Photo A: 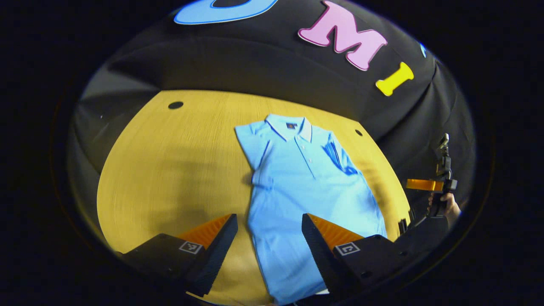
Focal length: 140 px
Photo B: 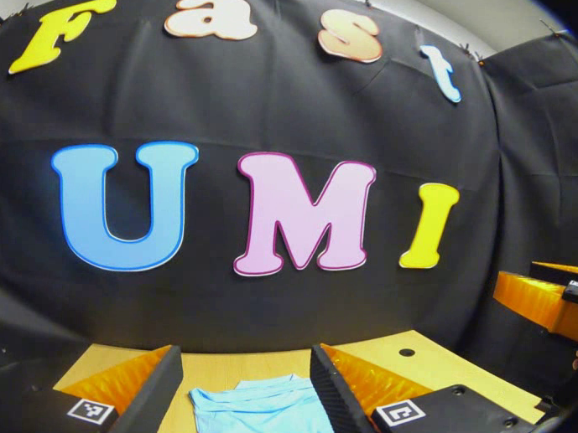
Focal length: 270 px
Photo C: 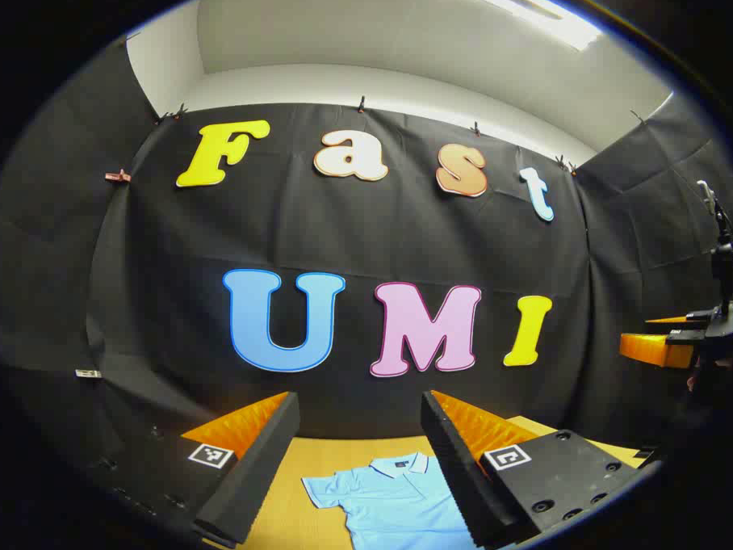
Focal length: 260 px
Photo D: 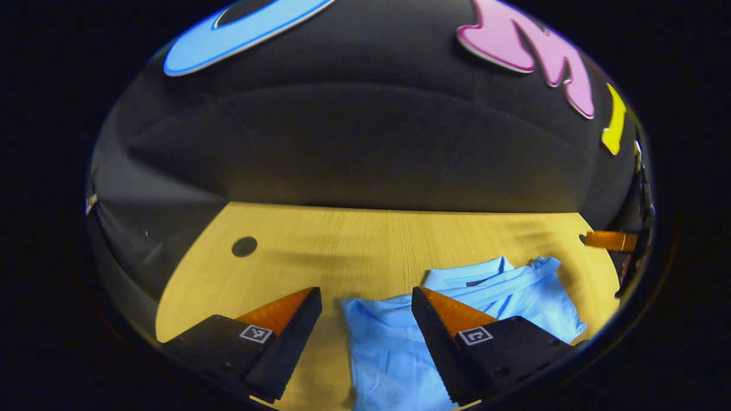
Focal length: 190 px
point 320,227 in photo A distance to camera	0.103 m.
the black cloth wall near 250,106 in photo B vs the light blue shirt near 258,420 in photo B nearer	The light blue shirt.
